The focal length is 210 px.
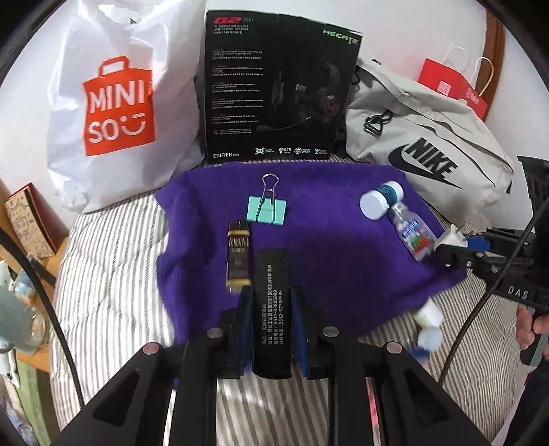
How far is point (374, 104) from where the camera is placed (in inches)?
10.40

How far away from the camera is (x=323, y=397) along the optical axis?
0.448 ft

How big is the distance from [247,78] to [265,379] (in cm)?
32.6

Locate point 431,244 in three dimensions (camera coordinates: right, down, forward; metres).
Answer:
(0.198, 0.008, 0.206)

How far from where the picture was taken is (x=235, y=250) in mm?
201

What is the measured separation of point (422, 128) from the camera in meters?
0.249

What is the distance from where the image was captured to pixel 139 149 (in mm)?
182

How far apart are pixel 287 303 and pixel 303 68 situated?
28.1cm

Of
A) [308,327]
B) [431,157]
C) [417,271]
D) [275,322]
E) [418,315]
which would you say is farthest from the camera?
[431,157]

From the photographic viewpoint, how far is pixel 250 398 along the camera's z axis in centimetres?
13.4

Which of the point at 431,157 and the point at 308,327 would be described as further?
the point at 431,157

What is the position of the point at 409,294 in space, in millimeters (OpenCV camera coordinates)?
(158, 64, 197)

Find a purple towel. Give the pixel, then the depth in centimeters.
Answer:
(343,268), 21.3 centimeters

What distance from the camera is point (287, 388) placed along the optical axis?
0.464 ft

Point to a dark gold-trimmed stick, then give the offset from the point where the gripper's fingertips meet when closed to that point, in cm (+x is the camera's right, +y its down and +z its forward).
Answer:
(238,256), offset (-3.0, -1.8, 6.7)

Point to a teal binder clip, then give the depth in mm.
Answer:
(267, 209), 231 mm

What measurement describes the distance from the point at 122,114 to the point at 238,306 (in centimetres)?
20.6

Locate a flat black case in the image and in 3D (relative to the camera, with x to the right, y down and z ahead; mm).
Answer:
[271,302], at (0, 36, 113)

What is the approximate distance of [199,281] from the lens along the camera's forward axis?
173mm

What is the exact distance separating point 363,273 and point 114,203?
0.342 meters

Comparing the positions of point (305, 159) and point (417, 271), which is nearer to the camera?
point (417, 271)
